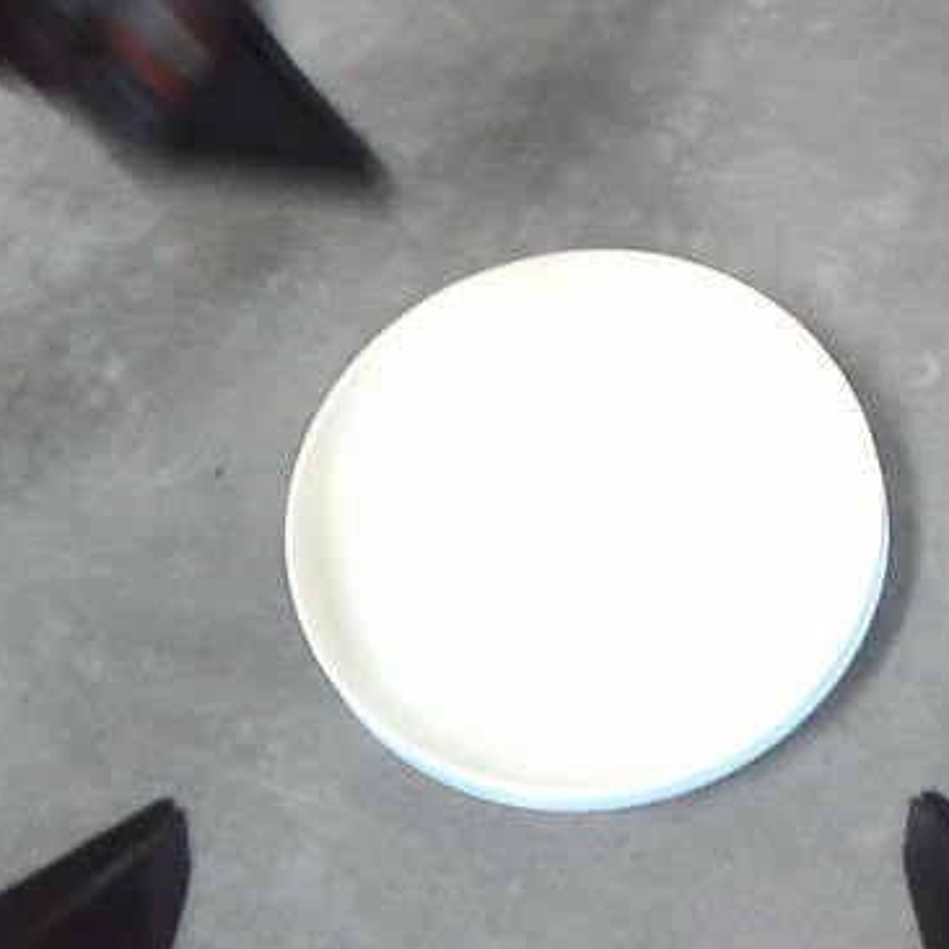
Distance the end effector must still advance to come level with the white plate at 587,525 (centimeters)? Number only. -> 29.5
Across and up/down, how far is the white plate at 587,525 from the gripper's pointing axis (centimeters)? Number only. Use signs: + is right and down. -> (1.4, 7.1)
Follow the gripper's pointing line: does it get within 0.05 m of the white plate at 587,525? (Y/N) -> N
